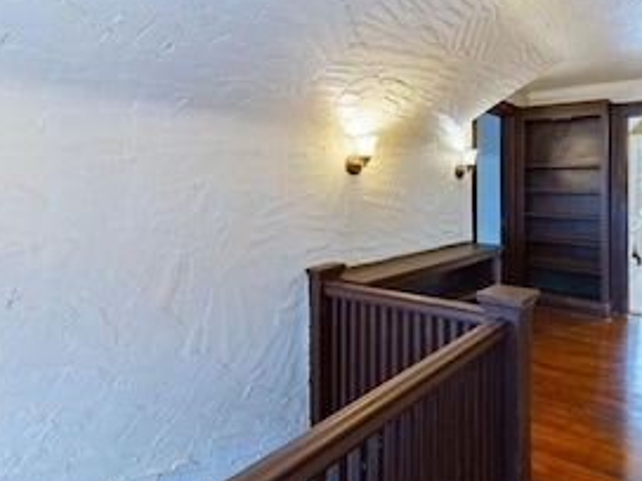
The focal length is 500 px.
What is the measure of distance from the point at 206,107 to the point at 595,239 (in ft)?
11.5

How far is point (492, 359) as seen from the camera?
1.84 m

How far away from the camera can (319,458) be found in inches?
45.7

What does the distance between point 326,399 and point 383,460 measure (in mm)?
1490

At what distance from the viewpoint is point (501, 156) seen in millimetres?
4576

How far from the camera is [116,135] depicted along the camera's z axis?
2.08 metres

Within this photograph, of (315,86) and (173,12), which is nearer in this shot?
(173,12)

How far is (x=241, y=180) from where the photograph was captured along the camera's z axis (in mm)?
2496

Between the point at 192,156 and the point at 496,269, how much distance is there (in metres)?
2.39

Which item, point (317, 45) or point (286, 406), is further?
point (286, 406)

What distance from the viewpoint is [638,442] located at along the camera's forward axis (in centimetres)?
219

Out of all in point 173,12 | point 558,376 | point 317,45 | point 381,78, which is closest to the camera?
point 173,12

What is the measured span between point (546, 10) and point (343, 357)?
2079 millimetres

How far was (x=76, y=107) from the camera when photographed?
1949 mm

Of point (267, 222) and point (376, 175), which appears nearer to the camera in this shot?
point (267, 222)

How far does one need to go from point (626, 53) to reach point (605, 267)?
6.22ft

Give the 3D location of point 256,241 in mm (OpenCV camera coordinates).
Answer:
(-258, -16, 2585)

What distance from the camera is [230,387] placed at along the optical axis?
2571 millimetres

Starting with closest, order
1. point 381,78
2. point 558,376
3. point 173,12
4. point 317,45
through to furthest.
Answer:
point 173,12 < point 317,45 < point 381,78 < point 558,376

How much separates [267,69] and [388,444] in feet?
5.04

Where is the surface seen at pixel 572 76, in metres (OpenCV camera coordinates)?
(2.10, -1.36, 3.67)

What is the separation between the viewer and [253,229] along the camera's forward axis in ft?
8.43

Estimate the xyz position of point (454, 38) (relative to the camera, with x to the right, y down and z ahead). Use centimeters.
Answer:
(70, -103, 237)
